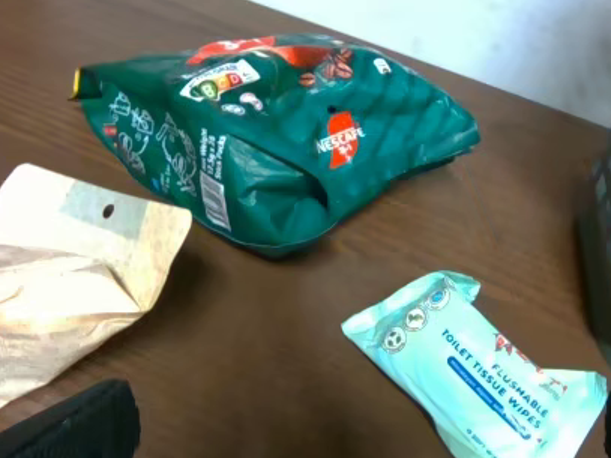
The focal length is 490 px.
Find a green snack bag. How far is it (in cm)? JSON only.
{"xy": [267, 128], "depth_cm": 27.6}
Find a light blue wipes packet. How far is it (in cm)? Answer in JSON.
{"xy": [514, 412], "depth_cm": 22.0}
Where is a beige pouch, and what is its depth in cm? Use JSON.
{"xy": [17, 295], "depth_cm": 19.2}
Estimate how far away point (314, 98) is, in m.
0.313
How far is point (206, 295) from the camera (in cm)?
27.3
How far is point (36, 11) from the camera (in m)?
0.448
